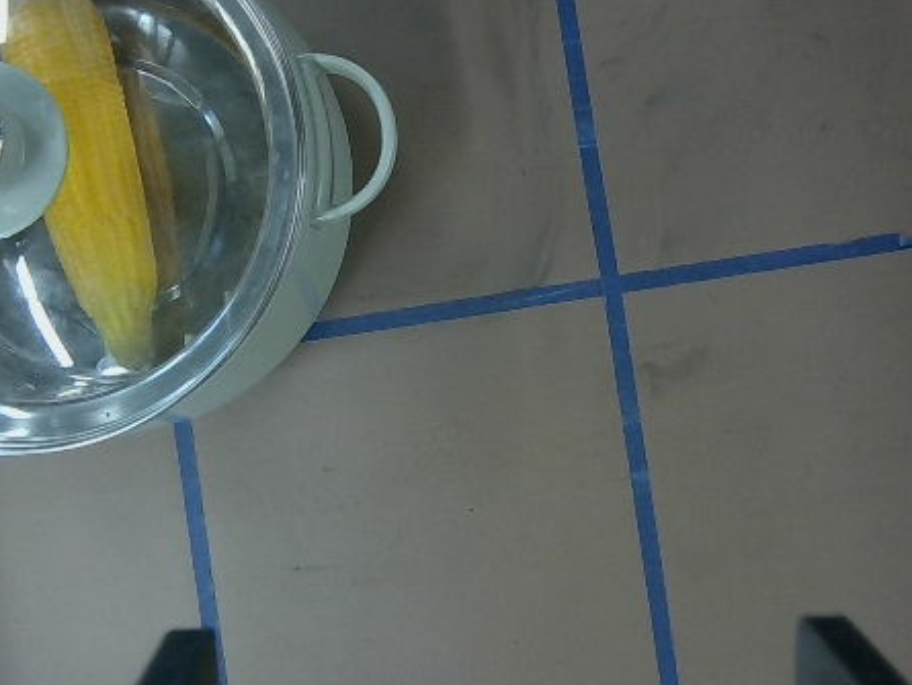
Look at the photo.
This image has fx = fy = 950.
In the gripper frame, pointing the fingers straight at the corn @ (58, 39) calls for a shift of 18.4 centimeters left and 14.8 centimeters up.
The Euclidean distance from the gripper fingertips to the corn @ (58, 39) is 37.6 centimeters.
